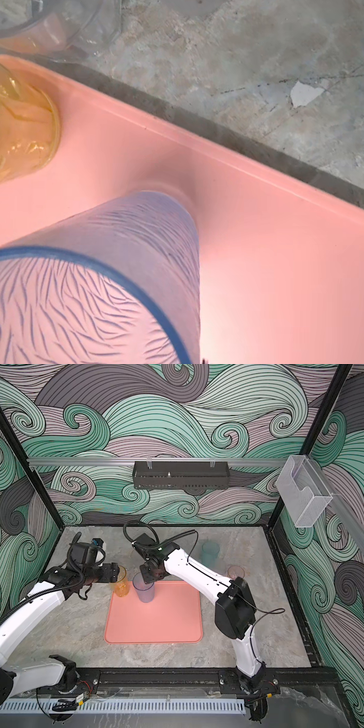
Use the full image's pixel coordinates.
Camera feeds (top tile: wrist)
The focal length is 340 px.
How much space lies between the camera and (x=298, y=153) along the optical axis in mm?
227

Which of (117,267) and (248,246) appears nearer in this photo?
(117,267)

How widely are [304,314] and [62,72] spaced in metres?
0.223

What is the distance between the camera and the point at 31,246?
8.9cm

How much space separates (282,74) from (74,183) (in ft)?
0.504

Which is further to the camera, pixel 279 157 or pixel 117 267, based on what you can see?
pixel 279 157

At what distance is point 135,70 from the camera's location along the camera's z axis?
230 millimetres

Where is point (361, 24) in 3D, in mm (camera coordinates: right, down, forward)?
(113, -92, 217)

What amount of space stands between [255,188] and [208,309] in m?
0.085

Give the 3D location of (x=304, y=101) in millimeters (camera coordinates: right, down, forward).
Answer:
(79, -48, 224)

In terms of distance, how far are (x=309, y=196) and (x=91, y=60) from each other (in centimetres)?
16.7

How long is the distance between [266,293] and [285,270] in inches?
0.75

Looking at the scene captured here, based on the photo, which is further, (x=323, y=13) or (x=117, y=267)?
(x=323, y=13)

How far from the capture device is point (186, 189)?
0.761 feet

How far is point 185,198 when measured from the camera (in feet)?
0.763

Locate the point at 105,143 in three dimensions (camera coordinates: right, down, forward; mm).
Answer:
(-51, -24, 235)

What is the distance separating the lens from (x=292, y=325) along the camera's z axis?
9.22 inches

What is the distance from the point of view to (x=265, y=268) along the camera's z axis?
0.764ft

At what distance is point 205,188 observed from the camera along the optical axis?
0.231 m

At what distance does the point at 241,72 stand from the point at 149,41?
63 millimetres

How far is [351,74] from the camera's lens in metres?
0.220
